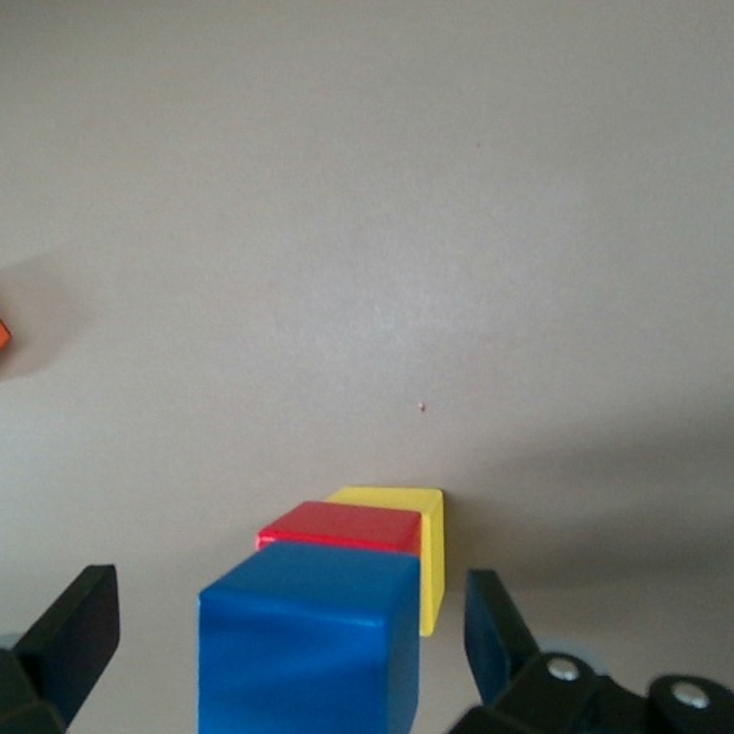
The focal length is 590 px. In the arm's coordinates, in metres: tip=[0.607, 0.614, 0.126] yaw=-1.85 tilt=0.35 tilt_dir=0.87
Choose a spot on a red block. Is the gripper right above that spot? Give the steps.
Red block: at (340, 528)
Going straight down, the gripper lands at: (298, 584)
Offset right in the image ≈ -0.002 m
Offset up in the image ≈ 0.006 m
Image right, in the arm's axes = (cos(yaw), sin(yaw)) = (cos(-1.85), sin(-1.85)) = (-0.276, -0.961)
Image up, in the arm's axes = (-sin(yaw), cos(yaw)) = (0.961, -0.276)
Move = offset right × image right + offset up × image up = -0.002 × (-0.276, -0.961) + 0.006 × (0.961, -0.276) = (0.006, 0.000) m
Target = tip + move = (0.607, 0.614) + (0.006, 0.000) = (0.613, 0.614) m
Length of the move = √(0.006² + 0.000²) = 0.006 m
Lined up (within 0.02 m)? 0.006 < 0.02, so yes
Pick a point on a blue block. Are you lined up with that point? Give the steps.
Blue block: at (312, 641)
Going straight down, the gripper lands at: (298, 584)
Offset right in the image ≈ 0.012 m
Offset up in the image ≈ -0.006 m
Image right, in the arm's axes = (cos(yaw), sin(yaw)) = (cos(-1.85), sin(-1.85)) = (-0.276, -0.961)
Image up, in the arm's axes = (-sin(yaw), cos(yaw)) = (0.961, -0.276)
Move = offset right × image right + offset up × image up = 0.012 × (-0.276, -0.961) + (-0.006) × (0.961, -0.276) = (-0.009, -0.010) m
Target = tip + move = (0.607, 0.614) + (-0.009, -0.010) = (0.598, 0.604) m
Length of the move = √((-0.009)² + (-0.010)²) = 0.013 m
Lined up (within 0.02 m)? 0.013 < 0.02, so yes
